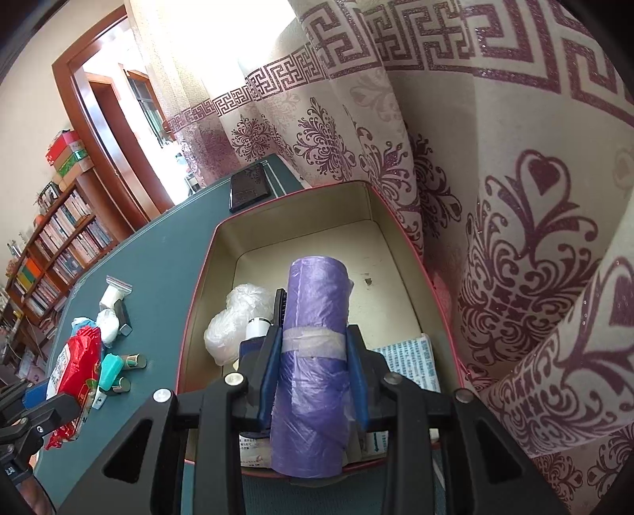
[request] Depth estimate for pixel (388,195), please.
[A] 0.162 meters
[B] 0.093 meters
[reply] [A]
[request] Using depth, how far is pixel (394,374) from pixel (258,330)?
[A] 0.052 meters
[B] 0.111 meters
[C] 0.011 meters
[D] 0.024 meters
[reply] [B]
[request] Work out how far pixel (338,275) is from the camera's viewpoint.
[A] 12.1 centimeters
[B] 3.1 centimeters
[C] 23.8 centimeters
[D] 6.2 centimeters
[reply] [A]
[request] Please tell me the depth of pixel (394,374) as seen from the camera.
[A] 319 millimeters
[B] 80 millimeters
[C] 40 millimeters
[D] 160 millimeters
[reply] [B]
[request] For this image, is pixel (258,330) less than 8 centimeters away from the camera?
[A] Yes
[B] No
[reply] [B]
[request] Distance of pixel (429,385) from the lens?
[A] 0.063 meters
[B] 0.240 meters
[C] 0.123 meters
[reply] [C]
